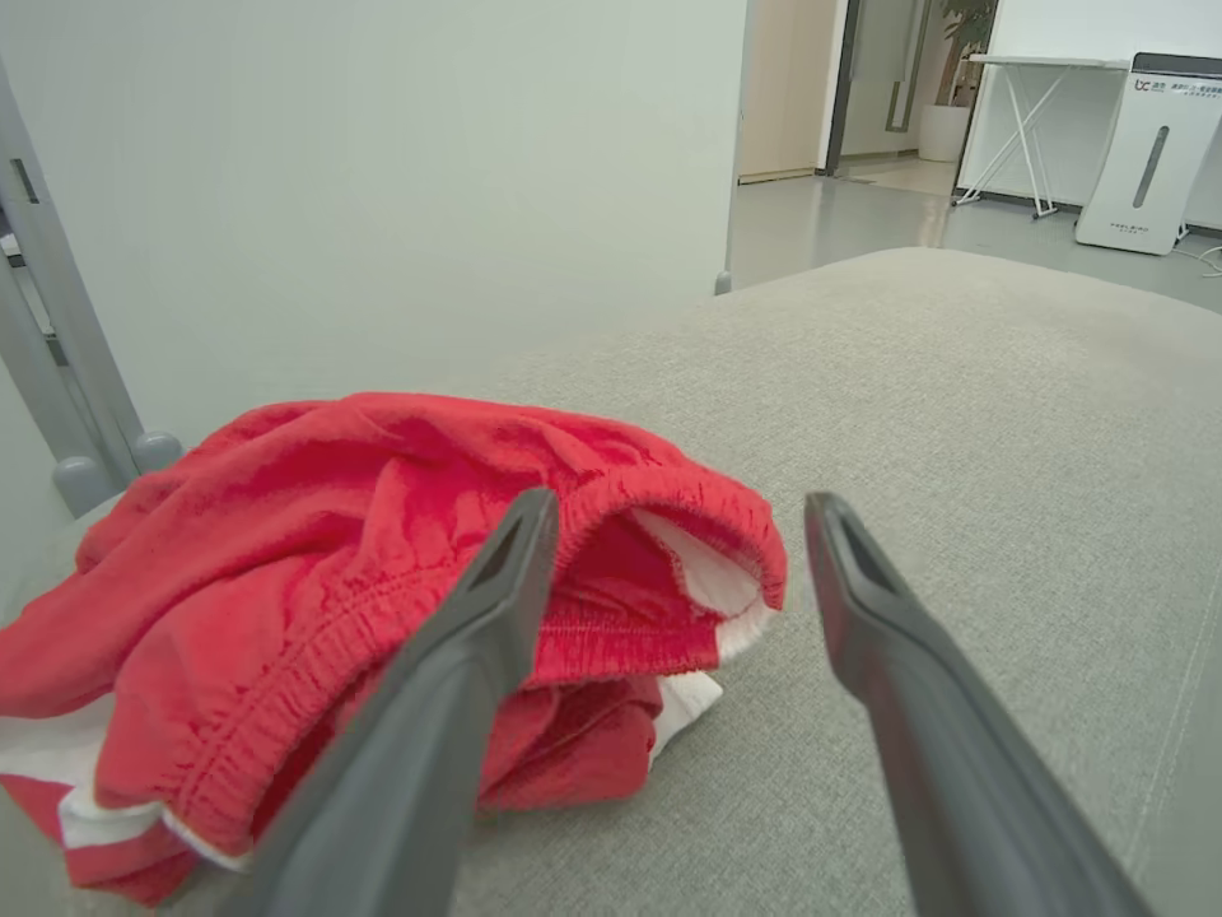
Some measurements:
<question>To find the clothing in a copy of this photo flipped top-to-bottom, should you look on the left or right?</question>
<answer>Left.</answer>
<question>Which way should a virtual pan shift the view, right or left, so that the clothing drifts toward the centre?</question>
<answer>Left.</answer>
